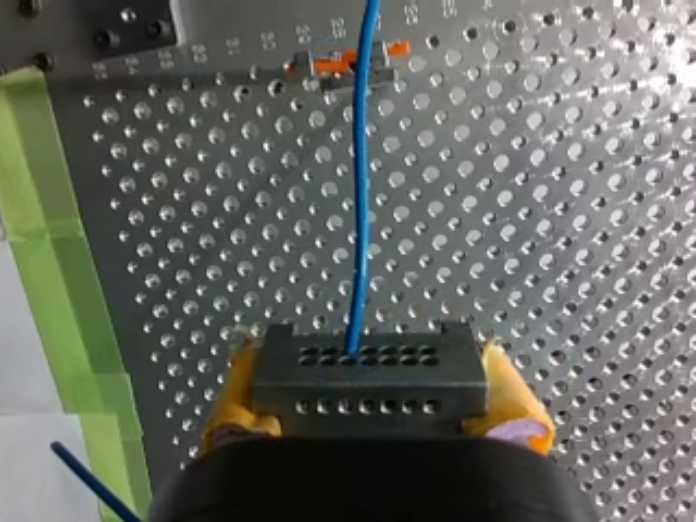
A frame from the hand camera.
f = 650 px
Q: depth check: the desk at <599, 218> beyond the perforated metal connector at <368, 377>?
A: yes
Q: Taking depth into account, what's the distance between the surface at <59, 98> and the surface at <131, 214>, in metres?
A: around 0.076 metres
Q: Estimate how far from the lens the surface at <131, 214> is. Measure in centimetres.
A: around 40.1 centimetres
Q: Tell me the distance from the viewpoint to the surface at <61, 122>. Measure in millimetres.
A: around 392 millimetres
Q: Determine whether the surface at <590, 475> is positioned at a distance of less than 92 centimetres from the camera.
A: yes
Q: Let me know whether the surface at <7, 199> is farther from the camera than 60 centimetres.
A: no
